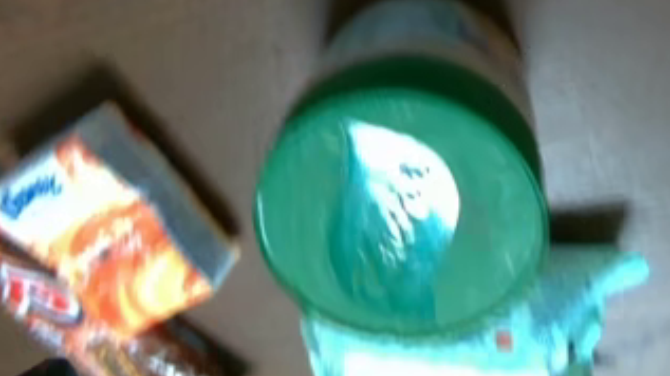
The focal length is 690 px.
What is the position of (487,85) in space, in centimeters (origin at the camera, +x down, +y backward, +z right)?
(-2.3, -15.0, 3.4)

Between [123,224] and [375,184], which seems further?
[123,224]

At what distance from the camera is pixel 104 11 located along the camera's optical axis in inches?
9.10

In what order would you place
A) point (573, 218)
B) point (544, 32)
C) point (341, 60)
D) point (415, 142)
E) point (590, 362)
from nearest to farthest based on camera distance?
point (415, 142), point (341, 60), point (544, 32), point (573, 218), point (590, 362)

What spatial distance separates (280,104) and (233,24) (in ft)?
0.100

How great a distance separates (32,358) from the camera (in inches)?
12.54

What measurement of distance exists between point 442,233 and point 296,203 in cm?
3.2

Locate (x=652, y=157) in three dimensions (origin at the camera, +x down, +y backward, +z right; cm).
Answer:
(-1.0, -21.9, 10.6)

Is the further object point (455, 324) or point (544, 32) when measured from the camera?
point (544, 32)

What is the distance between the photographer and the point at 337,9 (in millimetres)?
215

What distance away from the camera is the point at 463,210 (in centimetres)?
14.5

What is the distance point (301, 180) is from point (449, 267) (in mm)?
38

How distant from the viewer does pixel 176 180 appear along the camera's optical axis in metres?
0.249

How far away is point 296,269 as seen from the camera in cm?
15.9

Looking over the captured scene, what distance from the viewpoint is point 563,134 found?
221mm

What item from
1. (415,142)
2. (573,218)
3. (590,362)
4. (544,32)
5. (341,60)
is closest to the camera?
(415,142)

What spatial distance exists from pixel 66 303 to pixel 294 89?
121mm

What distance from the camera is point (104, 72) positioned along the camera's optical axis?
0.795 ft

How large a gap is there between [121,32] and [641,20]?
0.167 m

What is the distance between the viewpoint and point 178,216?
0.244m

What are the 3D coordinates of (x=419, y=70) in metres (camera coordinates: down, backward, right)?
(-0.025, -0.146, 0.018)

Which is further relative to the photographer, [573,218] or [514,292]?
[573,218]

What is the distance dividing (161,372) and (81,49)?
0.129m
